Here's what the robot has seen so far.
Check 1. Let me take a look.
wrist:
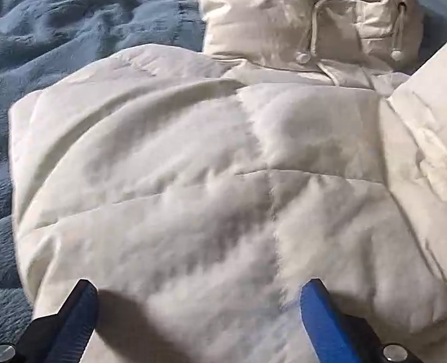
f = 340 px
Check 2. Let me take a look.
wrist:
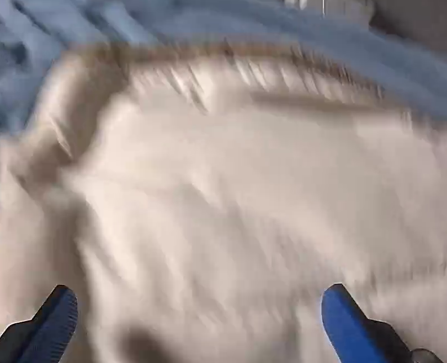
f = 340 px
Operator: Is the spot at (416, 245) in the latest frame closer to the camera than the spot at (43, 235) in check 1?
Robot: No
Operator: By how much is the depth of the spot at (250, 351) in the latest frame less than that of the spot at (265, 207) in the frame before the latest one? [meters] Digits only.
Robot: 0.021
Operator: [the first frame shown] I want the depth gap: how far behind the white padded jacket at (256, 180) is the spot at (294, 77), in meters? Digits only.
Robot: 0.125
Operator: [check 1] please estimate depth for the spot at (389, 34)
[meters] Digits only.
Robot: 0.282
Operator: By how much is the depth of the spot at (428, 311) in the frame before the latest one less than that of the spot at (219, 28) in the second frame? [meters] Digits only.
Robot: 0.363
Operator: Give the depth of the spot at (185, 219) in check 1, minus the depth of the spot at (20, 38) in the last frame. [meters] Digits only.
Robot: -0.217
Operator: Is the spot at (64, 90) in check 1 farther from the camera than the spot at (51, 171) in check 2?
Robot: Yes
